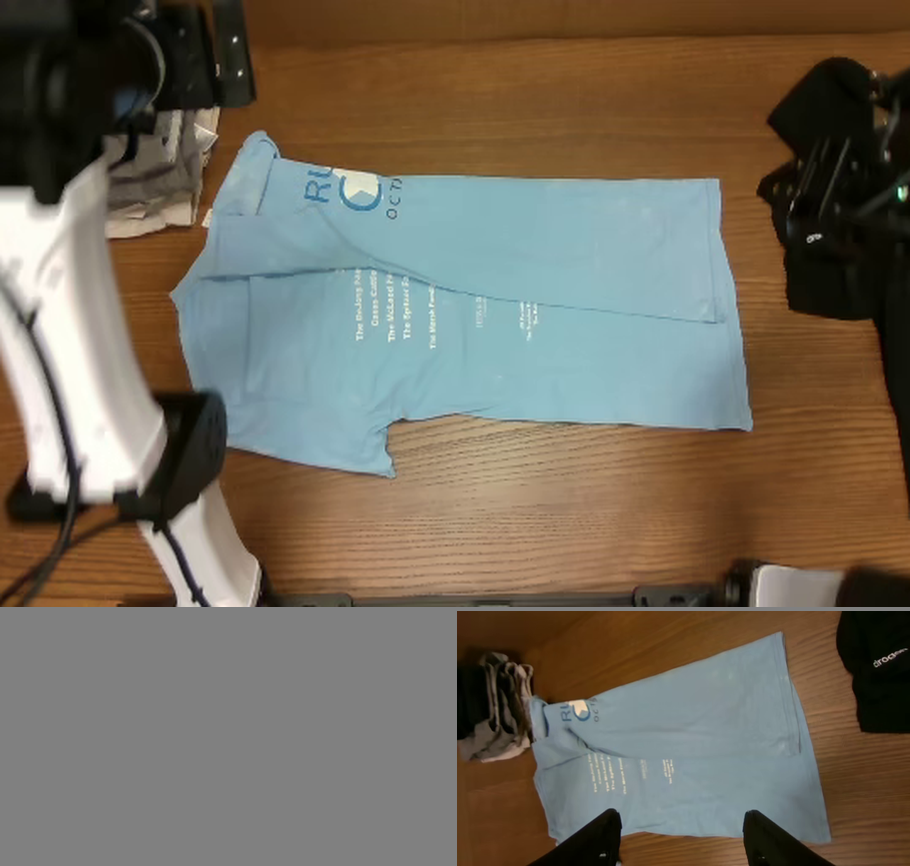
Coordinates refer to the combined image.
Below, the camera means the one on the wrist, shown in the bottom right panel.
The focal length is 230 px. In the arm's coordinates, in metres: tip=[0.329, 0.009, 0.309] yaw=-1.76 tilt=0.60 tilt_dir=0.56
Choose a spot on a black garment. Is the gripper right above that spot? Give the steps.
Black garment: at (878, 668)
Spot straight below the gripper: (763, 759)
Offset right in the picture ≈ 0.148 m
Offset up in the picture ≈ 0.130 m
Picture right, in the arm's axes = (cos(yaw), sin(yaw)) = (cos(-1.76), sin(-1.76)) = (-0.188, -0.982)
Picture up, in the arm's axes = (-sin(yaw), cos(yaw)) = (0.982, -0.188)
Move = offset right * picture right + offset up * picture up = 0.148 * (-0.188, -0.982) + 0.130 * (0.982, -0.188) = (0.100, -0.170) m
Goal = tip + move = (0.329, 0.009) + (0.100, -0.170) = (0.429, -0.161) m
Distance to move = sqrt(0.100^2 + (-0.170)^2) = 0.197 m
Lined up (within 0.02 m)? 0.197 >= 0.02, so no
